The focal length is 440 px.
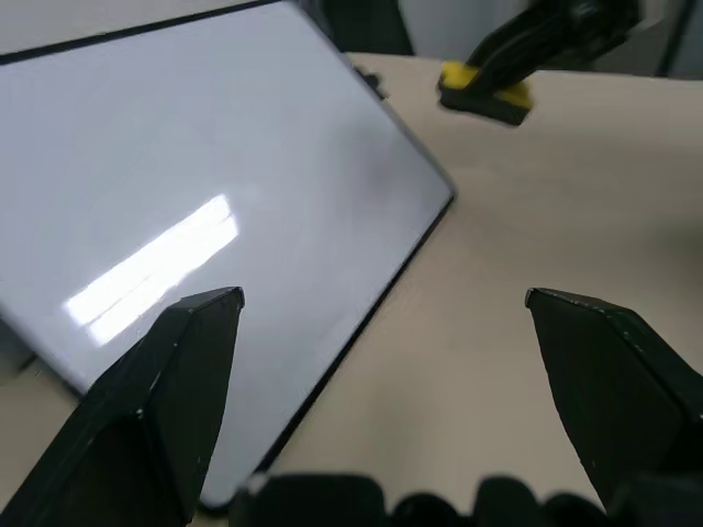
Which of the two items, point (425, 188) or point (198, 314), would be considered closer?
point (198, 314)

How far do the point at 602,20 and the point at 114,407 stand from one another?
0.29m

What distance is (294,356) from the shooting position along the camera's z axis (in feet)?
0.68

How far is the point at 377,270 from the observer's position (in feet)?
0.84

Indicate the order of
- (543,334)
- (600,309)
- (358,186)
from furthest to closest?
(358,186)
(543,334)
(600,309)

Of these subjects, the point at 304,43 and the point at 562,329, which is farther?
the point at 304,43

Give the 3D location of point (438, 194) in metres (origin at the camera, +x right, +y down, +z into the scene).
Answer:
(0.064, -0.054, 0.315)

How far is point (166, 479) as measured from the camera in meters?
0.07

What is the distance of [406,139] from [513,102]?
3.00 inches

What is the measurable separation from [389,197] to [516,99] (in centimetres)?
10.9

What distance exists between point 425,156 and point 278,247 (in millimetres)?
156

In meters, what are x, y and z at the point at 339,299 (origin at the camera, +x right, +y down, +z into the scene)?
(-0.006, 0.017, 0.233)

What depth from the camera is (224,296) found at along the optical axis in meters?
0.09

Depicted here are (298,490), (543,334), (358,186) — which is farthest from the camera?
(358,186)

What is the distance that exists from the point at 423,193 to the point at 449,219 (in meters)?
0.03

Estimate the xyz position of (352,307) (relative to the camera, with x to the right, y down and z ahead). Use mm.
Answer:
(0, 22, 236)

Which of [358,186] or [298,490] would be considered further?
[358,186]

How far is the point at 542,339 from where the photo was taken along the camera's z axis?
0.10 meters

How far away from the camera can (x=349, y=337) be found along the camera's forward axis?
0.753ft

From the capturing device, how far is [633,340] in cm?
7.0

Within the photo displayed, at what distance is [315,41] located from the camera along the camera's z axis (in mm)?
313

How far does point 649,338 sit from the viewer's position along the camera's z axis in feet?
0.23

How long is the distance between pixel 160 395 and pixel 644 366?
0.240 ft
